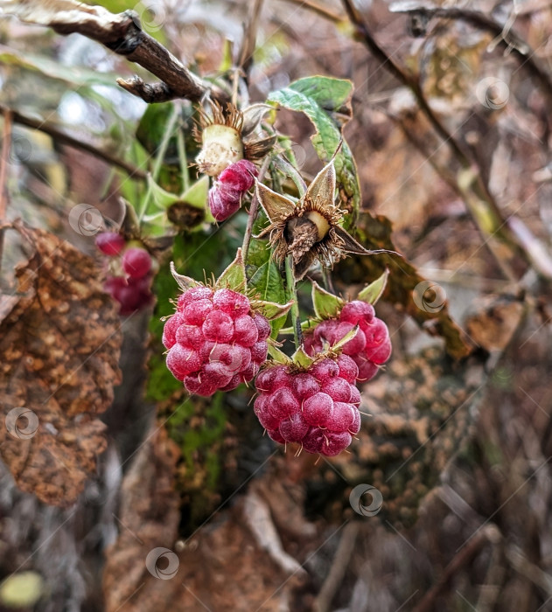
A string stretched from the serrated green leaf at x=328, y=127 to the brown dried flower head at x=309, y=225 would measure 3 cm.
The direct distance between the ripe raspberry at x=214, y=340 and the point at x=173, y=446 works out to 10 cm.
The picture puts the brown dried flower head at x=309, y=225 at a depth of 15 cm.
